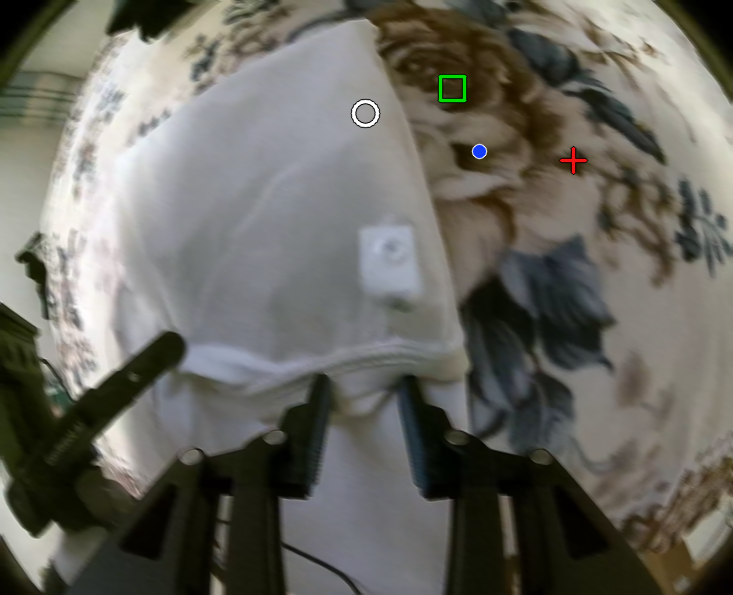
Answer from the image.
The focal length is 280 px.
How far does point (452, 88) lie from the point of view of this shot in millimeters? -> 99 mm
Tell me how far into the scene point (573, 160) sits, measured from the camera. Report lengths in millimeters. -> 88 mm
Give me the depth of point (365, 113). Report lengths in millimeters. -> 97 mm
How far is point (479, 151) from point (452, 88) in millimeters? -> 38 mm
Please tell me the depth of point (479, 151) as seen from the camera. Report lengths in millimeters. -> 102 mm
